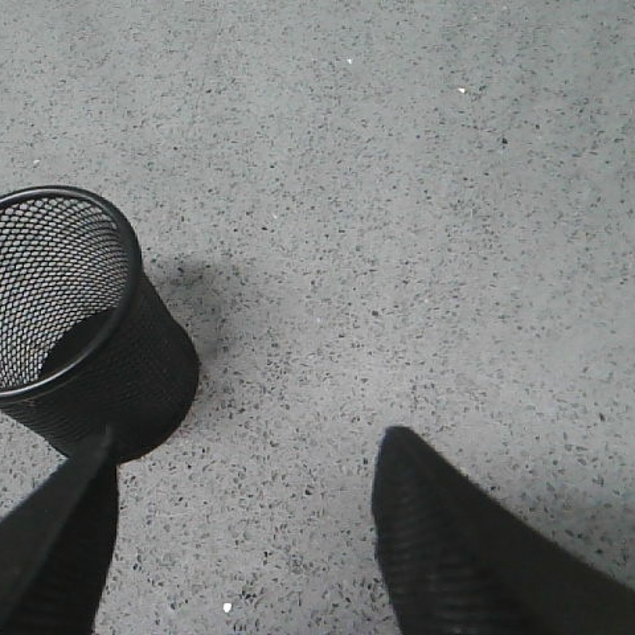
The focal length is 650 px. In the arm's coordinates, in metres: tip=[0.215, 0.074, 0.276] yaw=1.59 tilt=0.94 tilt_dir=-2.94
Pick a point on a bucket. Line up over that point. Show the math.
Bucket: at (40, 318)
Spot straight below the gripper: (359, 599)
Error right in the picture ≈ -0.134 m
Error up in the picture ≈ 0.128 m
Picture right, in the arm's axes = (cos(yaw), sin(yaw)) = (cos(1.59), sin(1.59)) = (-0.019, 1.000)
Picture up, in the arm's axes = (-sin(yaw), cos(yaw)) = (-1.000, -0.019)
Move = error right * picture right + error up * picture up = -0.134 * (-0.019, 1.000) + 0.128 * (-1.000, -0.019) = (-0.125, -0.136) m
Goal = tip + move = (0.215, 0.074) + (-0.125, -0.136) = (0.090, -0.062) m
Distance to move = sqrt((-0.125)^2 + (-0.136)^2) = 0.185 m
Lined up already (within 0.02 m)? 0.185 >= 0.02, so no
